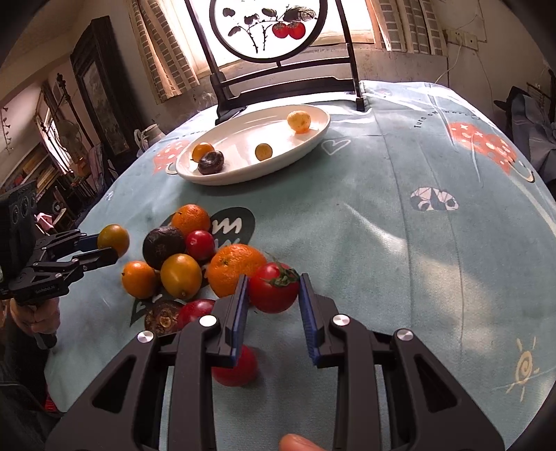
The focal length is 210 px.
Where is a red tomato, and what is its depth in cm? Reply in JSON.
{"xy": [238, 376], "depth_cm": 10.0}
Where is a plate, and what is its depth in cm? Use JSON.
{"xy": [236, 136], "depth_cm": 38.8}
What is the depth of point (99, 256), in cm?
15.6
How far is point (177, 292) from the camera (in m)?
0.154
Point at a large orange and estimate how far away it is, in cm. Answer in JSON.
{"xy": [234, 260], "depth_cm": 14.3}
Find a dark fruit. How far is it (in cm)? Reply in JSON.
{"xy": [165, 241], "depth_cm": 16.4}
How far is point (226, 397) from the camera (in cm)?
10.6
